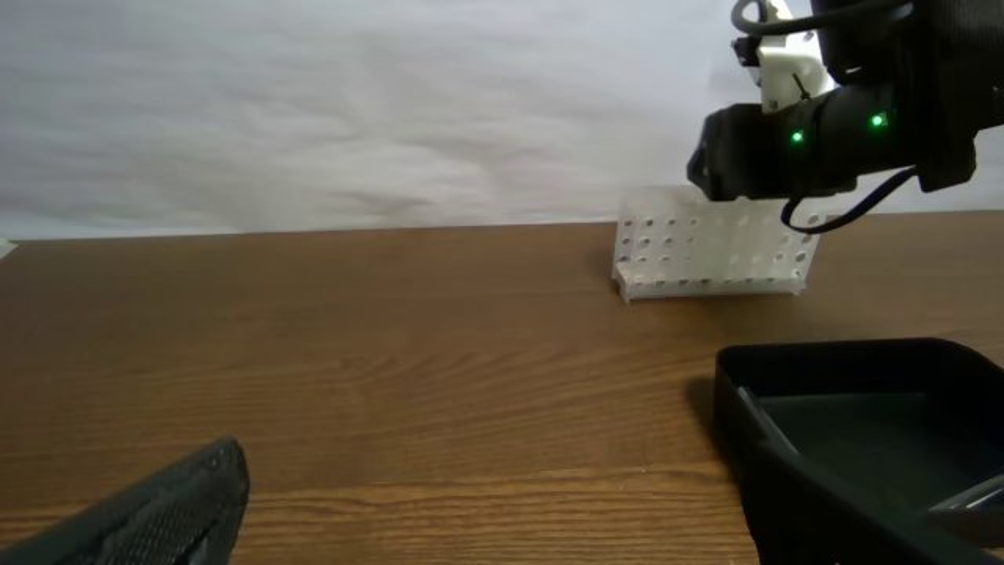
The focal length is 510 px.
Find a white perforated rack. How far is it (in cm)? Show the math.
Pixel: (698, 248)
Endpoints: (616, 245), (818, 237)
Span in pixels = √((818 - 616)² + (245 - 237)²) = 202 px
Physical span ≈ 18.7 cm
Depth = focal length · physical span / span in pixels = 510 · 18.7 / 202 = 47.2 cm
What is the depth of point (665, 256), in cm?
46.8
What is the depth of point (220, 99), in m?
0.549
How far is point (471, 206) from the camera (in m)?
0.631
